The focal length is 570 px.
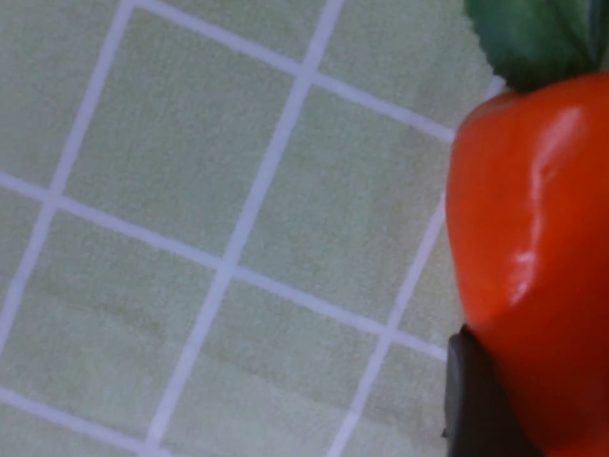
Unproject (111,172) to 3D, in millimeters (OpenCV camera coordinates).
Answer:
(-44, -13, 135)

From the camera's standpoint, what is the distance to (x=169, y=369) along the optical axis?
13.7 cm

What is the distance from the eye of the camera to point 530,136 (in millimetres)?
97

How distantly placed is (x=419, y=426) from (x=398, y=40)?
0.307 ft

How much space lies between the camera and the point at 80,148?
0.13 m

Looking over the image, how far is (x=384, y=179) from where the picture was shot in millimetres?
137

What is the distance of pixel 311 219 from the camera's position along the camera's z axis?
0.448 feet

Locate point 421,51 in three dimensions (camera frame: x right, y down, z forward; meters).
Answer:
(0.028, -0.042, 0.137)

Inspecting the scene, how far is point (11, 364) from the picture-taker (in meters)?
0.14

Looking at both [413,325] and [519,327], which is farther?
[413,325]

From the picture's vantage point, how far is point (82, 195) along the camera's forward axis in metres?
0.14

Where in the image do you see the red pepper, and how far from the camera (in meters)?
[568,222], 0.095 meters

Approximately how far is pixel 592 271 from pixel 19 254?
12.0 centimetres

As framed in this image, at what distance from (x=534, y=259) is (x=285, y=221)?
59 mm

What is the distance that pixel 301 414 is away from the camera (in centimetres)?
13.8

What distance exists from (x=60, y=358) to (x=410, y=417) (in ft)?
0.28

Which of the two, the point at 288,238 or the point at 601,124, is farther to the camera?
the point at 288,238
